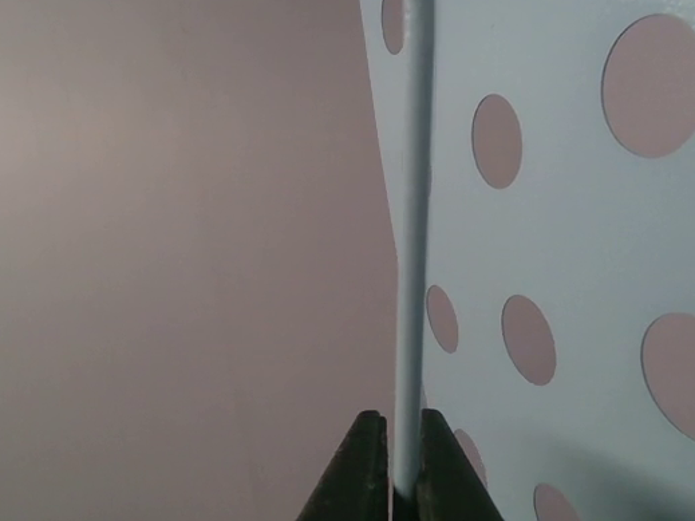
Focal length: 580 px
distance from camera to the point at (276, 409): 623 mm
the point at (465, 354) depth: 150 mm
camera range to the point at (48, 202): 570 mm
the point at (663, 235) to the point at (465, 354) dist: 78 mm
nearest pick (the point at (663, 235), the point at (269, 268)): the point at (663, 235)
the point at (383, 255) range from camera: 659 mm
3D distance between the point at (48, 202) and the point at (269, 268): 219 mm
